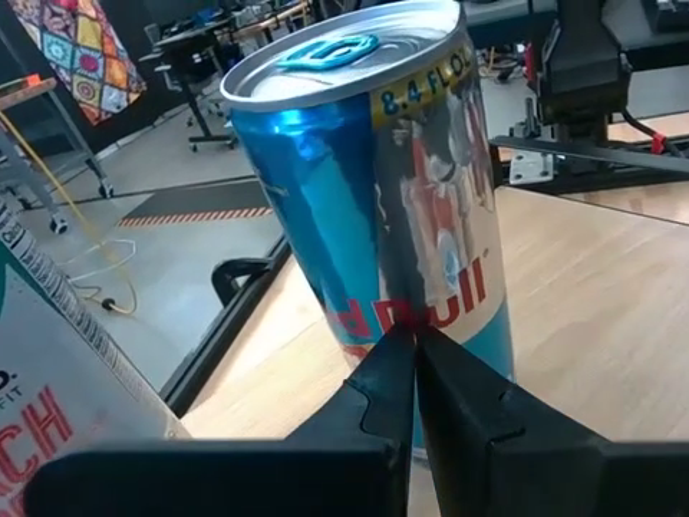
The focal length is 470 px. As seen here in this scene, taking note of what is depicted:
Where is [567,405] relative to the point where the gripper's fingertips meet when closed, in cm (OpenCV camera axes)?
(6.3, 3.3, 5.2)

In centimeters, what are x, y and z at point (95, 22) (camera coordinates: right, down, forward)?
(-250.5, -238.3, 482.2)

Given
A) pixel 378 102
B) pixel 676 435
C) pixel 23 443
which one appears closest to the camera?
pixel 378 102

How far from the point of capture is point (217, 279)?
22.90 inches

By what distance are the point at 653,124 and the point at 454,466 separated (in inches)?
26.38

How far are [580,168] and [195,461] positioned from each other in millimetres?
580

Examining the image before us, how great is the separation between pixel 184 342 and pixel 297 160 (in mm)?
2098

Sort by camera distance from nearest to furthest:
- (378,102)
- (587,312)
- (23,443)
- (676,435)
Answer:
(378,102) < (23,443) < (676,435) < (587,312)

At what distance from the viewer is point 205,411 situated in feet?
0.722

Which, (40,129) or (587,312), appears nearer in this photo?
(587,312)

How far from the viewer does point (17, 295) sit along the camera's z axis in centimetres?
10.8

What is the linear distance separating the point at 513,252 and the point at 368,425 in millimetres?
205

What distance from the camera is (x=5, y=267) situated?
107 mm

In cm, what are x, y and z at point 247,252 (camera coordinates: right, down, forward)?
(-51.7, -3.4, 254.4)

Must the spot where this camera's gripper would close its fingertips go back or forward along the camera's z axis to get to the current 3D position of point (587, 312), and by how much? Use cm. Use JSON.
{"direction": "forward", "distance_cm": 8.5}

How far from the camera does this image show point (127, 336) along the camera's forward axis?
2216 mm

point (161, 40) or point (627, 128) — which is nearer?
point (627, 128)

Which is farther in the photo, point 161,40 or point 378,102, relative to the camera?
point 161,40

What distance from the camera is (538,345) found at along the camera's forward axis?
18.8cm

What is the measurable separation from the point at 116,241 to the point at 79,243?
0.389 metres

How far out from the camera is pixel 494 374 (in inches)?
3.02

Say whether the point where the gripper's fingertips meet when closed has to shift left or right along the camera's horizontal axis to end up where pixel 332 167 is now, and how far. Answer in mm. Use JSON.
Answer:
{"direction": "left", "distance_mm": 19}

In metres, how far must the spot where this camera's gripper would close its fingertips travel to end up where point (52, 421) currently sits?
0.088

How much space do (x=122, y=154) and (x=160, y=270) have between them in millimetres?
3072

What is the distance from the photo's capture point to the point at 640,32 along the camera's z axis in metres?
0.712

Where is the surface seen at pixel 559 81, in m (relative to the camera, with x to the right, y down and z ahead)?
(0.220, -0.182, 0.463)

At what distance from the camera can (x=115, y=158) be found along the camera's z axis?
5.070m
